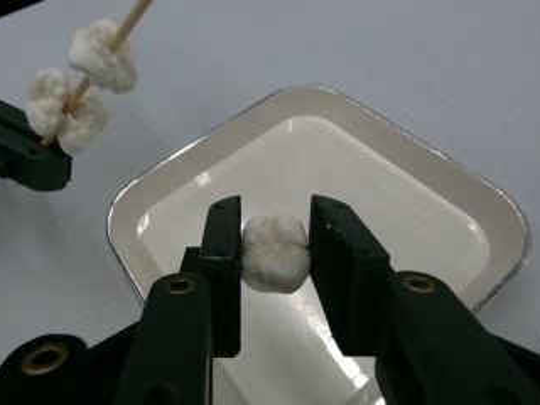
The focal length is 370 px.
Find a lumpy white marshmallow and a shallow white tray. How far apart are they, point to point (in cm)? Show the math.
Lumpy white marshmallow: at (275, 242), depth ≈ 8.9 cm
Shallow white tray: at (307, 145), depth ≈ 21.4 cm
Offset across the image ≈ 5.2 cm
Depth offset = 21.4 − 8.9 = 12.5 cm
Straight-line distance = √(offset across the image² + depth offset²) = √(5.2² + 12.5²) = 13.5 cm
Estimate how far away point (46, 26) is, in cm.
36.9
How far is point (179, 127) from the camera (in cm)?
24.5
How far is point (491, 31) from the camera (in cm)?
25.2
